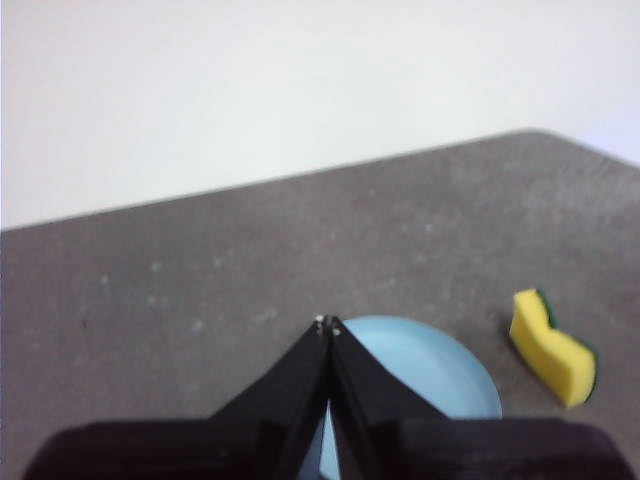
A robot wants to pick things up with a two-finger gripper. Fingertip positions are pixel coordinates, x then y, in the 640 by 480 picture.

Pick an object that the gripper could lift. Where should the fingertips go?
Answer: [[505, 344], [571, 336]]

